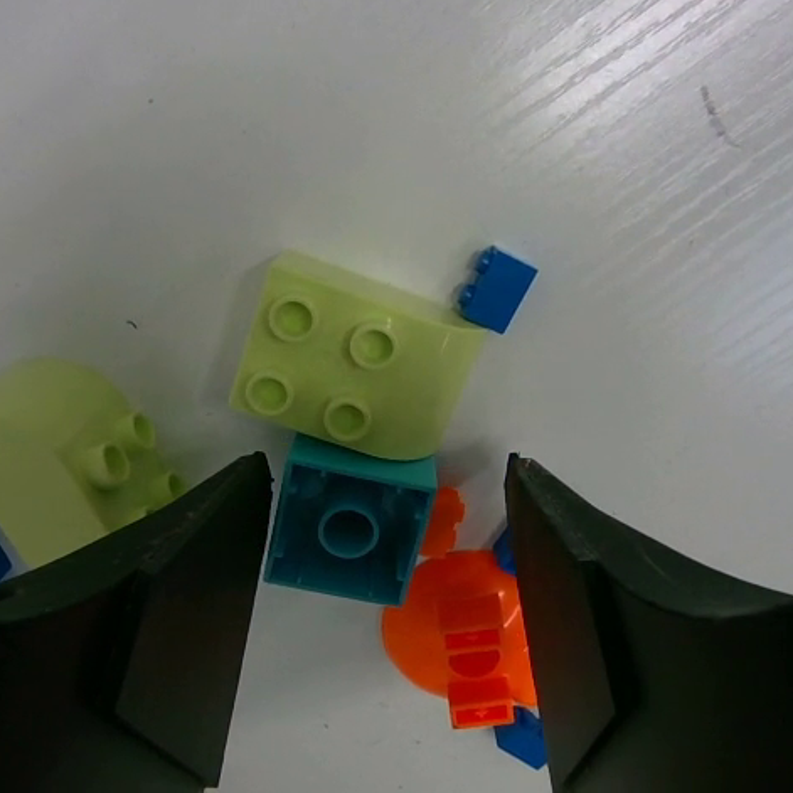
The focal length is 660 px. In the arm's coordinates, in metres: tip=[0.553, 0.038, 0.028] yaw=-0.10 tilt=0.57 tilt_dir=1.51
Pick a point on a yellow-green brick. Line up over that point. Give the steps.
Yellow-green brick: at (354, 362)
Spot straight below the gripper: (385, 471)
Error right in the picture ≈ -0.006 m
Error up in the picture ≈ 0.029 m
Picture right, in the arm's axes = (cos(yaw), sin(yaw)) = (cos(-0.10), sin(-0.10)) = (0.995, -0.100)
Picture up, in the arm's axes = (-sin(yaw), cos(yaw)) = (0.100, 0.995)
Move = error right * picture right + error up * picture up = -0.006 * (0.995, -0.100) + 0.029 * (0.100, 0.995) = (-0.003, 0.029) m
New position = tip + move = (0.553, 0.038) + (-0.003, 0.029) = (0.550, 0.067) m
Distance to move = sqrt((-0.003)^2 + 0.029^2) = 0.029 m
Lined up to begin with (within 0.02 m)? 0.029 >= 0.02, so no
